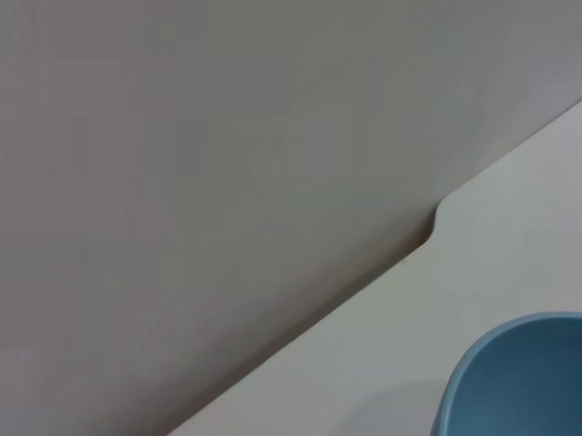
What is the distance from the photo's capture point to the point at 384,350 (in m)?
0.368

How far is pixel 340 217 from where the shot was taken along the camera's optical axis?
0.385 metres

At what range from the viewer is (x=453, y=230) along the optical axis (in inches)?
17.74

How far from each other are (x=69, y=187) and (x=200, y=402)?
0.213 meters

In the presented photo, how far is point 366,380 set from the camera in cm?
35.2

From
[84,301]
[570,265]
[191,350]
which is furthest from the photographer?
[570,265]

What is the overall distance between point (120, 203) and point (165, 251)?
0.044 meters

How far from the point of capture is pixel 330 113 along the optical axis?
1.040 ft

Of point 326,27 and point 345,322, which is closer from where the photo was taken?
point 326,27

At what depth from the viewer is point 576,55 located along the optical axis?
51.5cm

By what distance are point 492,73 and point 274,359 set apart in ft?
0.878

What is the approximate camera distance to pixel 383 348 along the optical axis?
369 millimetres

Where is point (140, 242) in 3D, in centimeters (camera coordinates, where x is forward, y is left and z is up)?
(27.2, 7.1, -1.1)

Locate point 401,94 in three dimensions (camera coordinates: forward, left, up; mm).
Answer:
(355, -74, 81)

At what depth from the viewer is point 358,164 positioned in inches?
14.36

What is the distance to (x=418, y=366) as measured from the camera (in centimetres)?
35.8

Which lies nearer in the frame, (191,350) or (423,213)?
(191,350)

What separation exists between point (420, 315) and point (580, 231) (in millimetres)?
162

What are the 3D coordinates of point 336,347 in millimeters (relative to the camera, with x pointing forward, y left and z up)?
(370, -35, -85)

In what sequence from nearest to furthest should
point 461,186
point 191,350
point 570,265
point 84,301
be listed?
point 84,301, point 191,350, point 570,265, point 461,186

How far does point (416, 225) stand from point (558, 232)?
4.29 inches

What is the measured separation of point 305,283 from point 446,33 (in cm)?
19.2
